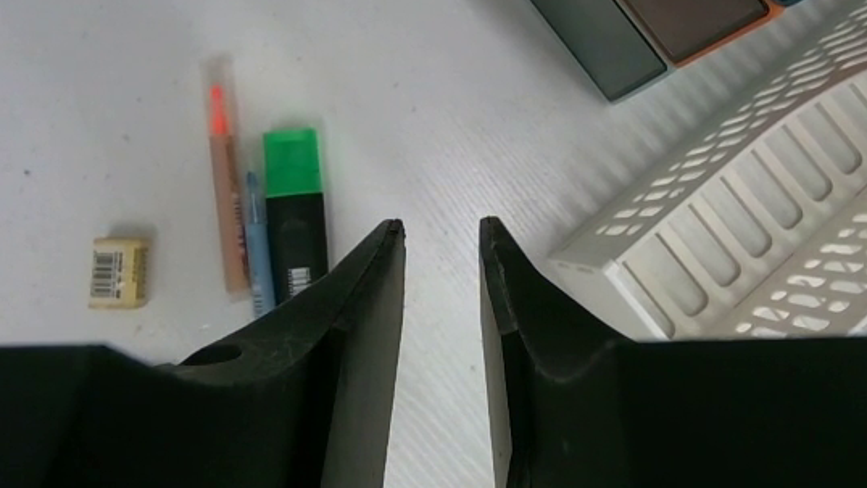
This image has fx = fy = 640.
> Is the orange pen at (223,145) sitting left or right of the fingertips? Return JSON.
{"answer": "left"}
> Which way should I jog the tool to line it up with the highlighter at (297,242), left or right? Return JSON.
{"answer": "left"}
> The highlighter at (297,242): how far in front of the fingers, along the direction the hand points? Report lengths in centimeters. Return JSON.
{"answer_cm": 8}
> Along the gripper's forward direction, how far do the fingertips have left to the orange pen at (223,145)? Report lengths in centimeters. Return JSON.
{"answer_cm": 12}
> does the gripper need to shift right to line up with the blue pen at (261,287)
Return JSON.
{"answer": false}
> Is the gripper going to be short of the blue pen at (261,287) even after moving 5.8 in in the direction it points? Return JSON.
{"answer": false}
